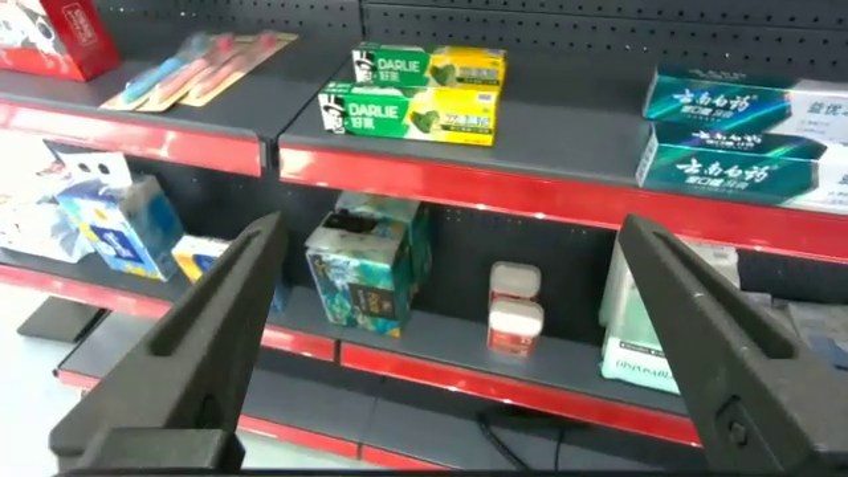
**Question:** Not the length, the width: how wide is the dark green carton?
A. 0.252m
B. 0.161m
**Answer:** B

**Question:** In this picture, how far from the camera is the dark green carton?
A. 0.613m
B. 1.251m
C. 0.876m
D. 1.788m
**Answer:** A

